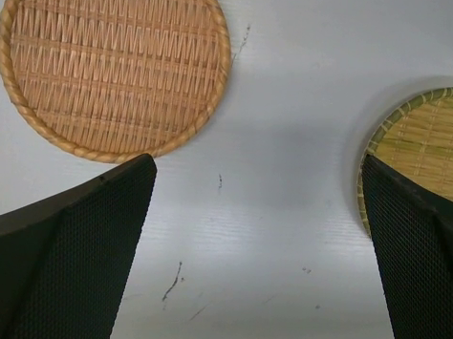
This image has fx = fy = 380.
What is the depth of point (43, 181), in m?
0.32
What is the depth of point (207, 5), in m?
0.30
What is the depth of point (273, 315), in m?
0.36
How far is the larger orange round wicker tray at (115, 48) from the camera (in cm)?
29.3
